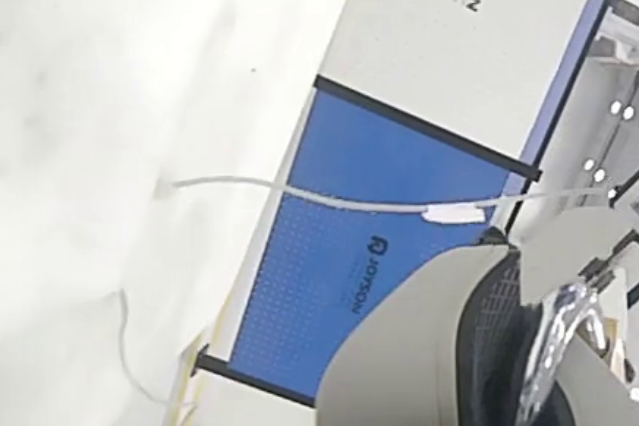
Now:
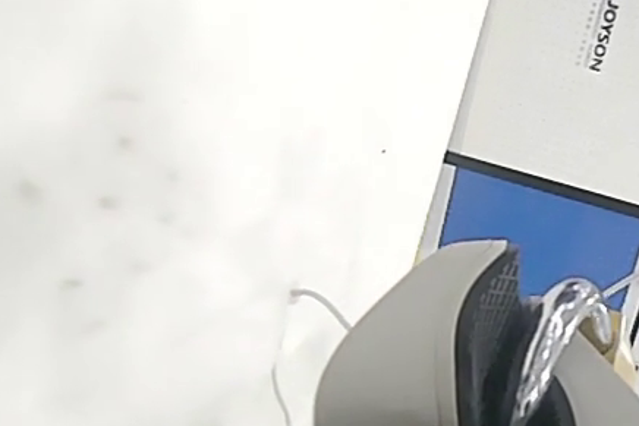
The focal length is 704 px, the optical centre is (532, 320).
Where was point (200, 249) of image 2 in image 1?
[62, 156]
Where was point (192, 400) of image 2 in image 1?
[39, 311]
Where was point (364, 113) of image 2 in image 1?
[241, 30]
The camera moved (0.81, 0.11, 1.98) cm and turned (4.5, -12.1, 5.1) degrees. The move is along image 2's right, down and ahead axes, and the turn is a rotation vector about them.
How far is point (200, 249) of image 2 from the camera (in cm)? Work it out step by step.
Same point in image 1: (62, 156)
Lens distortion: too large to triangulate
Estimated depth ≈ 26.6 cm
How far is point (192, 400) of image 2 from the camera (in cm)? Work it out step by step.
Same point in image 1: (39, 311)
Lens distortion: too large to triangulate
Estimated depth ≈ 30.4 cm
